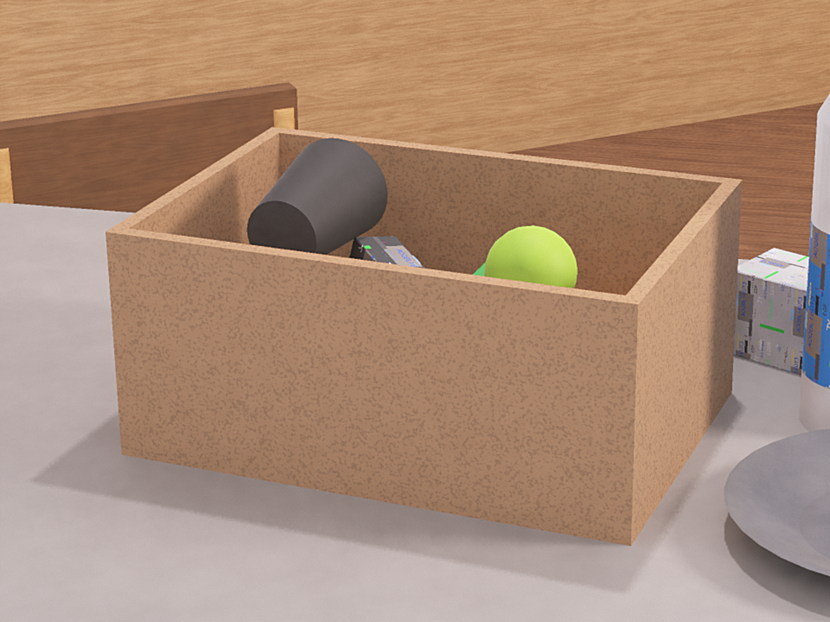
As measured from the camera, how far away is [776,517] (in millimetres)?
1382

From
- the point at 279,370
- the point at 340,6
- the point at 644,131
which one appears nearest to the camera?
the point at 279,370

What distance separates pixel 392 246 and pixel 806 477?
34.1cm

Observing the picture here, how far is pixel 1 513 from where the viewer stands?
1.420 m

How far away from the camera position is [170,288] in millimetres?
1434

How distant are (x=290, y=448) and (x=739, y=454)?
32.0 cm

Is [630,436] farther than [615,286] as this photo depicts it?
No

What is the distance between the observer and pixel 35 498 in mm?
1440

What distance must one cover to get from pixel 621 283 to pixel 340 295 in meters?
0.283

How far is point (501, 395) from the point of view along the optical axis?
1363 millimetres

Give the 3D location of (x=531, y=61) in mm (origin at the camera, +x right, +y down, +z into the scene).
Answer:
(287, -616, 5177)

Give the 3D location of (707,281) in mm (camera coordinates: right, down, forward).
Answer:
(205, -21, 1466)

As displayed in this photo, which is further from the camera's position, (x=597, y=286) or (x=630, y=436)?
(x=597, y=286)

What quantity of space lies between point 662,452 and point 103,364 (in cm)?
48.2

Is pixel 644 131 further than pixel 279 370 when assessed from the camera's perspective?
Yes

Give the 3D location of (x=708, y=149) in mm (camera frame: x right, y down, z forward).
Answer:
(733, -403, 5231)

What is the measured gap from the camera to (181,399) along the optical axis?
1464 millimetres

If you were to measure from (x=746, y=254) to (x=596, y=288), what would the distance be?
3012 millimetres

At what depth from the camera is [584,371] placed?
1333mm

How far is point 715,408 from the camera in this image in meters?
1.543

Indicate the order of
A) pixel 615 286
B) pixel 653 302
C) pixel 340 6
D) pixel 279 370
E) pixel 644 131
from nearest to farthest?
pixel 653 302
pixel 279 370
pixel 615 286
pixel 340 6
pixel 644 131

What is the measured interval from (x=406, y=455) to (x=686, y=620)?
234 millimetres

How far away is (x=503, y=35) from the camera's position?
511.9cm
